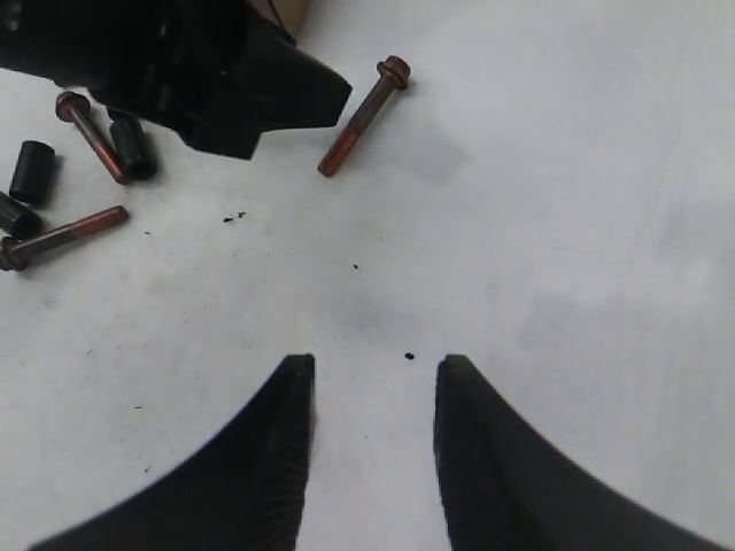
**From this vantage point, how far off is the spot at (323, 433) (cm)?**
26.3 cm

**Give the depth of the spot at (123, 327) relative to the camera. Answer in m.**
0.304 m

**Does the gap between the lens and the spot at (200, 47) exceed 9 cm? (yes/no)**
Yes

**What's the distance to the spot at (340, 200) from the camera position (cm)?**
30.8 cm

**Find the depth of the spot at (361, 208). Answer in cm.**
30.4 cm

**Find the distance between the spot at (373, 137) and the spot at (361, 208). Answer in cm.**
4.4 cm

